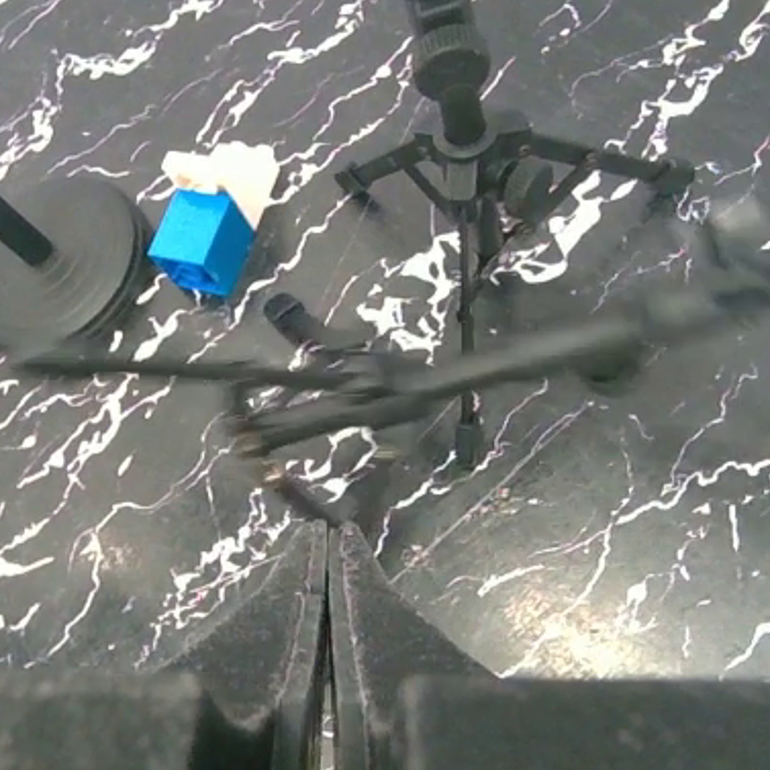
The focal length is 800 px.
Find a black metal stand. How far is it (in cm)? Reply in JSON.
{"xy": [56, 280], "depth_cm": 41.5}
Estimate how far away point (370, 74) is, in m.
0.426
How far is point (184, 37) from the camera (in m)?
0.474
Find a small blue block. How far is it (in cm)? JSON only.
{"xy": [201, 246], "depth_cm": 38.0}
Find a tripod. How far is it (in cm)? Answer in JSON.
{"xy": [495, 164], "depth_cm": 28.2}
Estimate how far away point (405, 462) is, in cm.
35.0
